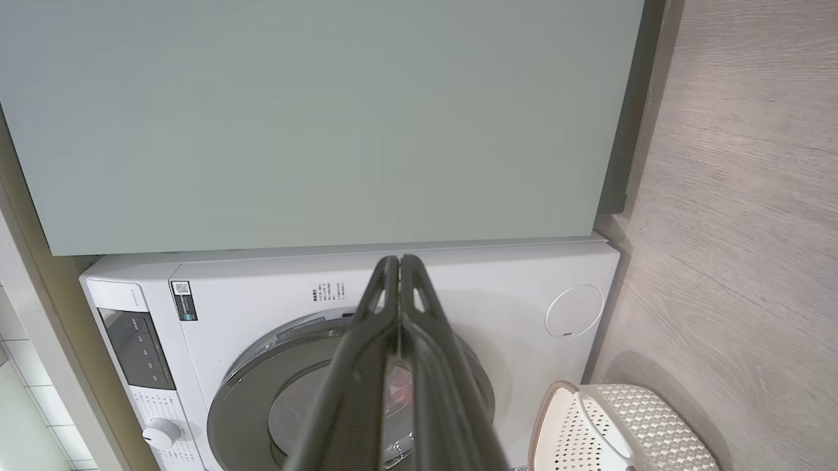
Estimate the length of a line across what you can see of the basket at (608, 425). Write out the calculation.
True size ~ 24.3 cm
Edges: (535, 425), (687, 425)
Size in pixels = 687 - 535 = 152 px
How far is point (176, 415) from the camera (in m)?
0.612
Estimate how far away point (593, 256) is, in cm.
60.4
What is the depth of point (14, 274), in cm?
46.1
